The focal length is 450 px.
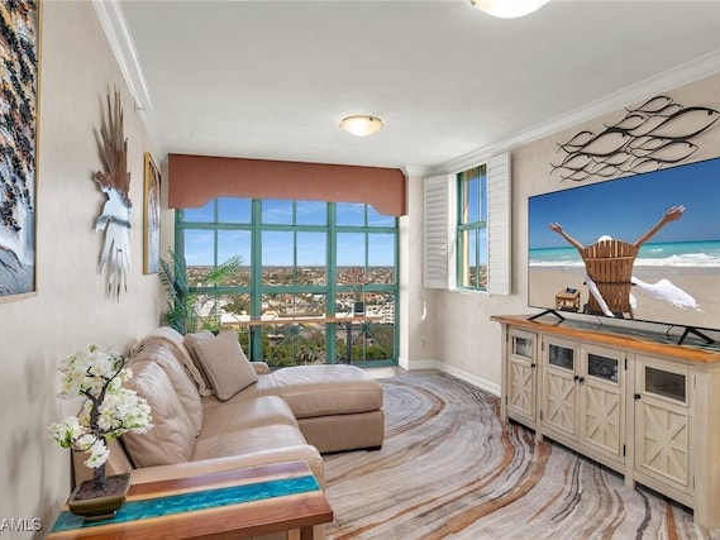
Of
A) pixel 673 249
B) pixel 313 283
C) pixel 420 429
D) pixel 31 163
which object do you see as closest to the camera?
pixel 31 163

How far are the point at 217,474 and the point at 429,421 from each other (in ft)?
8.35

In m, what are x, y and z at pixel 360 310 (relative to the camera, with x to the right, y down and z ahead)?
(0.00, 0.49, 5.52)

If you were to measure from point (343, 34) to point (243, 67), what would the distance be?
715mm

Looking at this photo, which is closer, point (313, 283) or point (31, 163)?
point (31, 163)

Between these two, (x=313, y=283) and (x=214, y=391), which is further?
(x=313, y=283)

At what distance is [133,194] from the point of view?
295cm

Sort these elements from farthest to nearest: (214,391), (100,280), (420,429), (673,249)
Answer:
(420,429) > (214,391) > (673,249) > (100,280)

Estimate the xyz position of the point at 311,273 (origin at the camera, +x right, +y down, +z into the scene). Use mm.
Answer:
(-588, 47, 5562)

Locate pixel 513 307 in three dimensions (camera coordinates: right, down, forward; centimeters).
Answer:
(144, 36, 427)

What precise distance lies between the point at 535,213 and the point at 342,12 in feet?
7.23

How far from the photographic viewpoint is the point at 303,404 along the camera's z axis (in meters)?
3.06

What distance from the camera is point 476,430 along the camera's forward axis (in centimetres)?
358

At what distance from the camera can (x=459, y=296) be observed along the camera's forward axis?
17.3 ft

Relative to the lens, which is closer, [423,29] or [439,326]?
[423,29]

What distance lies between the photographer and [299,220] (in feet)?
18.1

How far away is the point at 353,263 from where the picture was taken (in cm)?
571

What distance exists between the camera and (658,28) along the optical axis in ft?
7.34

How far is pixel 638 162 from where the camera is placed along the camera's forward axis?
9.87 ft

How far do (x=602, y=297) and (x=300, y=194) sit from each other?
129 inches

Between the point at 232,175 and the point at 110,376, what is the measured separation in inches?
153

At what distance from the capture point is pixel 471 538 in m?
2.15

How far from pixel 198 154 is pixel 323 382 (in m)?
2.96
